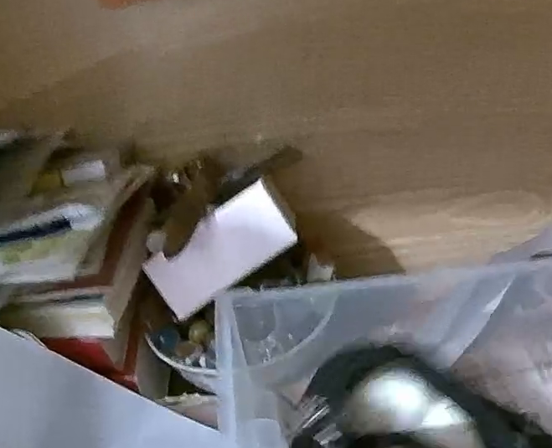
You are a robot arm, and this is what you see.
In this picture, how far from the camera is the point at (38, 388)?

19.5 cm

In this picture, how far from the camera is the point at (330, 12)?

25.9 cm

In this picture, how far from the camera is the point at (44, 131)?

27.9 cm

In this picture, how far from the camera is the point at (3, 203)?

20.8 cm

